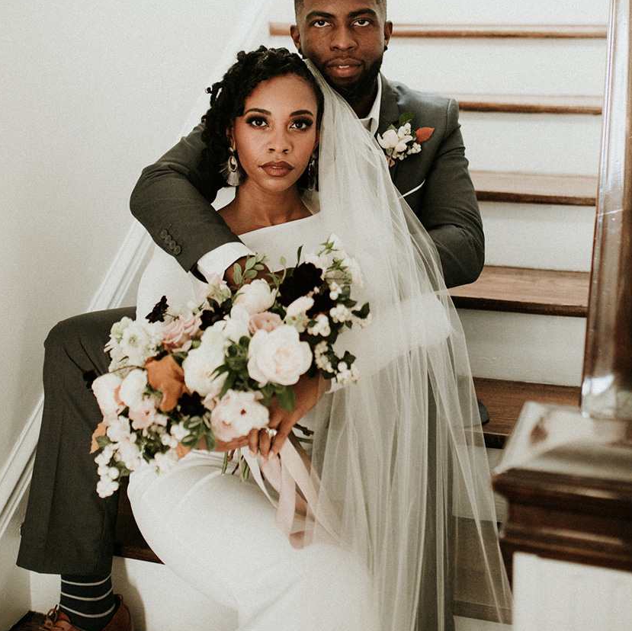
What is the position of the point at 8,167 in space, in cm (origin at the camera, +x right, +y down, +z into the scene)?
(-73, -35, 169)

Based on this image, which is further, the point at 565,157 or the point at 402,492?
the point at 565,157

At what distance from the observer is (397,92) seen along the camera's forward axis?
2006 mm

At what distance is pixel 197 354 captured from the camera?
1055 millimetres

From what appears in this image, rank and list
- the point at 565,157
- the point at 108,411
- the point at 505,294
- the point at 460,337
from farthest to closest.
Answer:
the point at 565,157 → the point at 505,294 → the point at 460,337 → the point at 108,411

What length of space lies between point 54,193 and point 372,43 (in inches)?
36.2

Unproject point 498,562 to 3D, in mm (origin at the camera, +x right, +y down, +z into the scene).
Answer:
(354, 479, 1398)

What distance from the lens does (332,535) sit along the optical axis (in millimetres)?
1244

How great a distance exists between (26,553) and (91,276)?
0.80 m

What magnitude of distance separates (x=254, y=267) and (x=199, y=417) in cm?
36

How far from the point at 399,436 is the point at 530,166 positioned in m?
1.52

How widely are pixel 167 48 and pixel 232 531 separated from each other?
5.81 ft

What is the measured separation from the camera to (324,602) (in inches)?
45.7

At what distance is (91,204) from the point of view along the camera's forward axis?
6.79ft

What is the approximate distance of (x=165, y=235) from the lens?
1.57 metres

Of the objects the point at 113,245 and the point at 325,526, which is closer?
the point at 325,526

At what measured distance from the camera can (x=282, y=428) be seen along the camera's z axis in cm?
119

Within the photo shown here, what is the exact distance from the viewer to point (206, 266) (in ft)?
4.92

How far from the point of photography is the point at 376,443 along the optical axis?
129 cm

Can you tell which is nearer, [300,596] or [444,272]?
[300,596]

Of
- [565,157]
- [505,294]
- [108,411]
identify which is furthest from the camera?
[565,157]

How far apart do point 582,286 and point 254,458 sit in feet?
3.94

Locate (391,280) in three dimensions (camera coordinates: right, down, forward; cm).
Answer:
(14, -7, 138)
